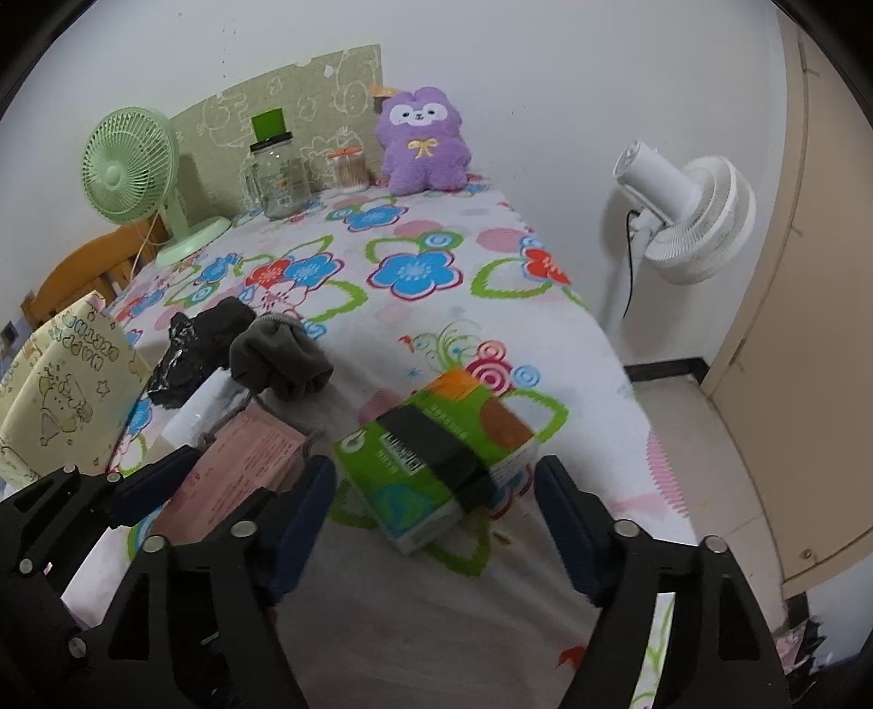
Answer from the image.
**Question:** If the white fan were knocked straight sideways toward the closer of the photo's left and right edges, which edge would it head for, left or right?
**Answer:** right

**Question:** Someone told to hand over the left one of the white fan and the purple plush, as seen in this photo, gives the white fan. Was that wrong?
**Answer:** yes

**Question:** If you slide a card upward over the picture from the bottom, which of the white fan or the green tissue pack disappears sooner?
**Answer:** the green tissue pack

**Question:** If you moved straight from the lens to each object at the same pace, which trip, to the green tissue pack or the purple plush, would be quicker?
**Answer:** the green tissue pack

